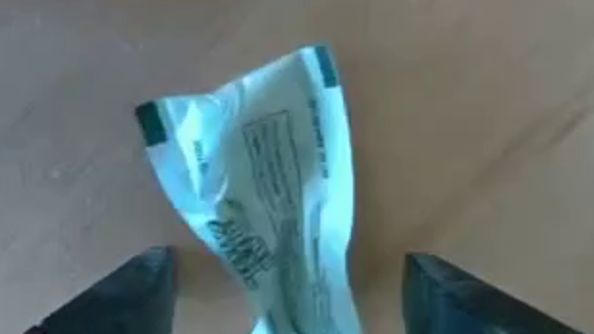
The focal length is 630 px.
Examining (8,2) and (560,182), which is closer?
(8,2)

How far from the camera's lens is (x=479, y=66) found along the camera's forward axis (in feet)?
0.344

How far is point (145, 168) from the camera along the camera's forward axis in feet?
0.335

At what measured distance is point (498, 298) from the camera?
0.294 feet

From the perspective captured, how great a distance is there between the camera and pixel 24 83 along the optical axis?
9.6 cm

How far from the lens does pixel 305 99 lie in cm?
9.7

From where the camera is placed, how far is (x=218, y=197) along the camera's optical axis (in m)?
0.094

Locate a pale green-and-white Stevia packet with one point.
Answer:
(274, 190)

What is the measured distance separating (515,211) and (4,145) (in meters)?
0.088

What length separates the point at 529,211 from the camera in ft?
0.372

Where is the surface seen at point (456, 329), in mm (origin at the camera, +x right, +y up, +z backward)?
(22, -23, -91)

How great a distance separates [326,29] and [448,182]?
1.33 inches

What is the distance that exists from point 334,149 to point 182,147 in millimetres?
24

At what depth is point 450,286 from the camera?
0.094 meters

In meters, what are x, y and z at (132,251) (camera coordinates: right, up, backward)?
(-0.029, -0.015, -0.106)

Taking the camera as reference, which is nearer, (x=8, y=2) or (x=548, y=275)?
(x=8, y=2)

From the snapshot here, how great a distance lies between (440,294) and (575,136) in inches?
1.52
